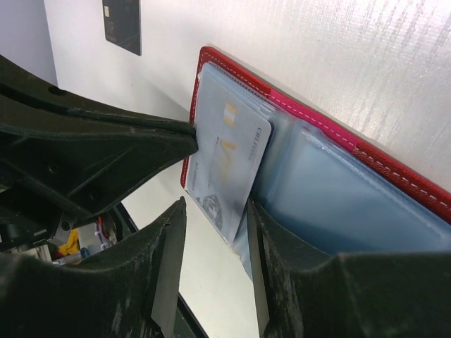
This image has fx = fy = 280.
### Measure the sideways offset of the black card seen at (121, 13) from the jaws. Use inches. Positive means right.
-3.2

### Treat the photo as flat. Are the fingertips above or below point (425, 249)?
above

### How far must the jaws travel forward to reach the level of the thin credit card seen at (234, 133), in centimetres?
2.3

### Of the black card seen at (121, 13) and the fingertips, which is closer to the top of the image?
the black card seen at (121, 13)

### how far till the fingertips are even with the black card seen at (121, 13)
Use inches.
6.7

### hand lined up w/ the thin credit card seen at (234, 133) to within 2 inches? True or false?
true

